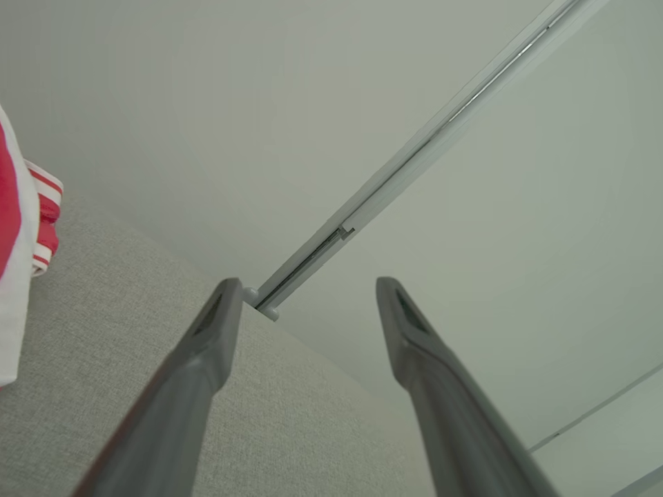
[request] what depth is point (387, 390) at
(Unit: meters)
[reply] 0.926 m
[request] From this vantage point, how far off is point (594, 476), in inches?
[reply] 39.8 in
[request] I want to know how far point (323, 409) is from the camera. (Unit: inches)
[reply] 14.9 in
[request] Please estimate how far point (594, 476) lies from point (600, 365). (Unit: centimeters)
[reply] 36.5 cm
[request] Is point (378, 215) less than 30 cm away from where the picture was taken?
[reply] nope
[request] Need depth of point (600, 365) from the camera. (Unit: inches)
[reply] 39.7 in
